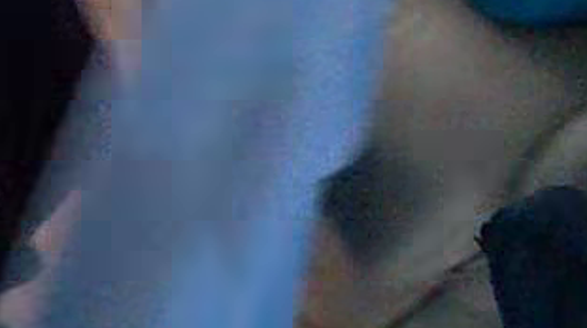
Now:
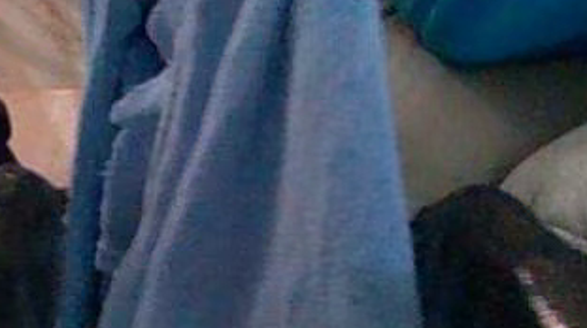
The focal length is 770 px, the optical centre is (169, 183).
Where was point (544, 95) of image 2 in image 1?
out of view
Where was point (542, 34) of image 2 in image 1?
out of view
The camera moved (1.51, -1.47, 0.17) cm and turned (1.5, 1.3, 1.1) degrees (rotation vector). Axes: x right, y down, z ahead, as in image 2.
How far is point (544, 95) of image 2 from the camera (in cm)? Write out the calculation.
In image 1: out of view, so can't triangulate
Estimated depth ≈ 43.9 cm
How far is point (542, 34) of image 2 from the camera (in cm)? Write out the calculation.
In image 1: out of view, so can't triangulate
Estimated depth ≈ 42.3 cm
